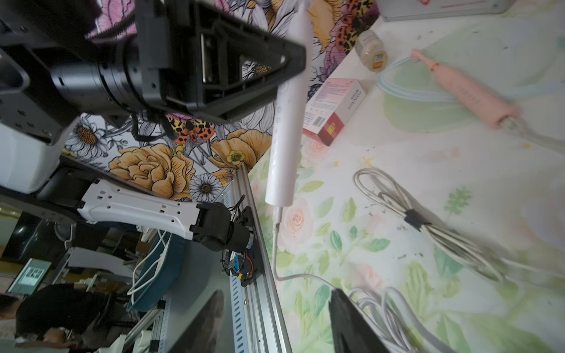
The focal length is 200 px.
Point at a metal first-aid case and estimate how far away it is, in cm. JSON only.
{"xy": [391, 12], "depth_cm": 44.5}
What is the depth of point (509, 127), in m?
0.230
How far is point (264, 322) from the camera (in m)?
0.370
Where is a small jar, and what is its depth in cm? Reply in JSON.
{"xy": [369, 46], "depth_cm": 41.0}
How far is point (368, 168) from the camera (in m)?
0.333
